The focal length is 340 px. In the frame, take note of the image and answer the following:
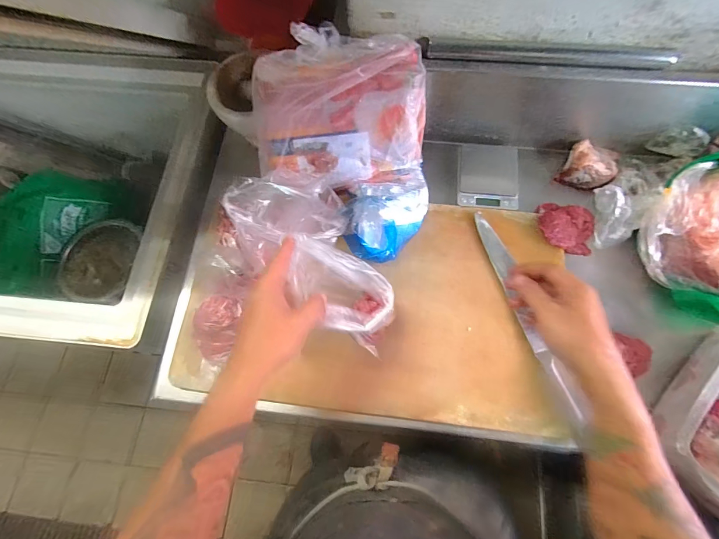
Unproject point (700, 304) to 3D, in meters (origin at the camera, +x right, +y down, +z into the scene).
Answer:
(0.541, 0.056, 0.535)

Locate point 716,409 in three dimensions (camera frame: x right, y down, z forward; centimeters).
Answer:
(43.4, 17.0, 40.8)

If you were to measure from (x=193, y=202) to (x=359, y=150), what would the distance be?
0.37 meters

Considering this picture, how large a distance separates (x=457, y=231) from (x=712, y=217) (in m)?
0.35

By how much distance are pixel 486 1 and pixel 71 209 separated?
2.895 ft

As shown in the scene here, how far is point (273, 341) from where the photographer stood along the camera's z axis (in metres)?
0.33

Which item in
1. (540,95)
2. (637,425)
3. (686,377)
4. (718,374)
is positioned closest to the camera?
(637,425)

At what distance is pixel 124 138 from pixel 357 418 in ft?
3.37

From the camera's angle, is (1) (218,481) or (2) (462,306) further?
(2) (462,306)

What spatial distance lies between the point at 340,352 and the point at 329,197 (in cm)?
24.6

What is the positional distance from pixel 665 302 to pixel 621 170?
236 mm

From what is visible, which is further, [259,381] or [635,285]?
[635,285]

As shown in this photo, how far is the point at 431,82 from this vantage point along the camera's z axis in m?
0.57

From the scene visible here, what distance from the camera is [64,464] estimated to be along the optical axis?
1495 millimetres

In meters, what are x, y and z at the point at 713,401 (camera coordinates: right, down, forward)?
(0.431, 0.161, 0.409)

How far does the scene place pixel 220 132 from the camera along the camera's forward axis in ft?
2.30

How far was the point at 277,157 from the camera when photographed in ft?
1.88

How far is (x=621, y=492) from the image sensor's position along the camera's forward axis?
0.29 meters

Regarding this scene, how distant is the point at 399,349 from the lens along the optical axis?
1.674 ft

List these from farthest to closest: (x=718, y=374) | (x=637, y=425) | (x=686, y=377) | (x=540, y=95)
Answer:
(x=540, y=95), (x=686, y=377), (x=718, y=374), (x=637, y=425)

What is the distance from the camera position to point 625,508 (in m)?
0.29

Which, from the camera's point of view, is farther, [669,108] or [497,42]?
[669,108]

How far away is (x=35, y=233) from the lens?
0.71 m
